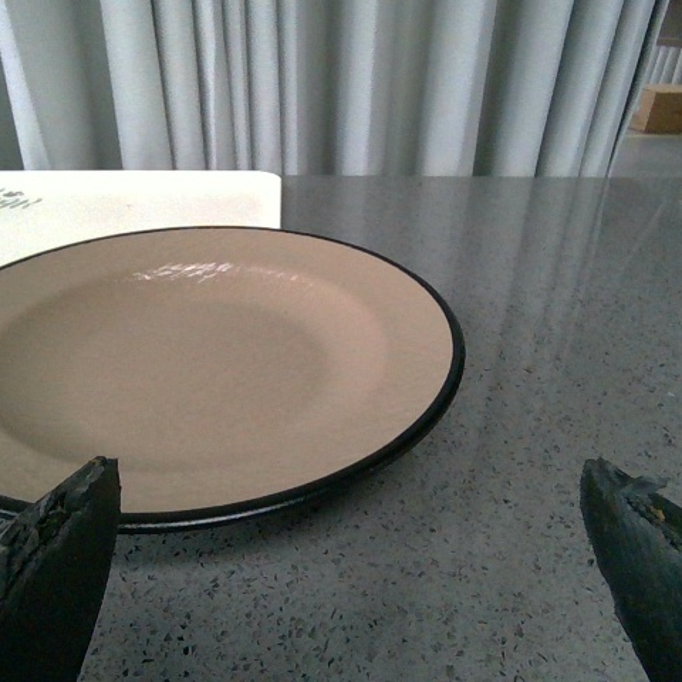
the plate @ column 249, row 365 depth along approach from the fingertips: 15.2 centimeters.
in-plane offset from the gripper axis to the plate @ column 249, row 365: 2.8 centimeters to the left, then 7.2 centimeters down.
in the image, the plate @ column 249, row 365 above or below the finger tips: Above.
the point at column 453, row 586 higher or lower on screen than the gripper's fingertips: Lower.
